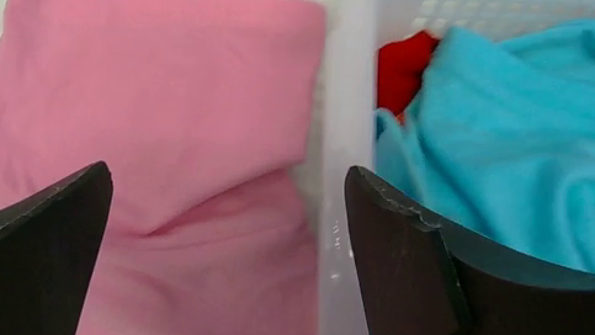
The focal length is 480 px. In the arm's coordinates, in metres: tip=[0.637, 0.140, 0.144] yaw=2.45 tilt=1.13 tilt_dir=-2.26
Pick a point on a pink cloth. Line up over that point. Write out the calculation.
Pink cloth: at (179, 89)
Spot straight below the gripper: (235, 206)
Offset right in the image ≈ -0.032 m
Offset up in the image ≈ 0.064 m
Image right, in the arm's axes = (cos(yaw), sin(yaw)) = (cos(2.45), sin(2.45)) = (-0.770, 0.638)
Image up, in the arm's axes = (-sin(yaw), cos(yaw)) = (-0.638, -0.770)
Move = offset right · image right + offset up · image up = -0.032 · (-0.770, 0.638) + 0.064 · (-0.638, -0.770) = (-0.016, -0.070) m
Goal = tip + move = (0.637, 0.140) + (-0.016, -0.070) = (0.621, 0.070) m
Length of the move = √((-0.016)² + (-0.070)²) = 0.072 m
Lined up before the move (within 0.02 m)? 0.072 ≥ 0.02, so no
